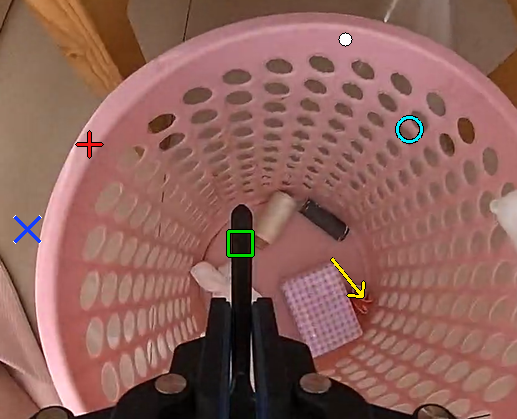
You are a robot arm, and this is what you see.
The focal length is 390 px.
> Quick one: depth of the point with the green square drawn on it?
12.0 centimeters
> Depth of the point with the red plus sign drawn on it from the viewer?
13.9 centimeters
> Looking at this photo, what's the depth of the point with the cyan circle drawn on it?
20.9 centimeters
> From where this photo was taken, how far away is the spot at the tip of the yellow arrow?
34.3 centimeters
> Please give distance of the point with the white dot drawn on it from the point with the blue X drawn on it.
34.9 centimeters
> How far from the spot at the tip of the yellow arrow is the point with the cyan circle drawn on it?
18.5 centimeters
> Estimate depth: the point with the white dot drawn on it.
16.1 centimeters
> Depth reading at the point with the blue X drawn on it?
34.5 centimeters
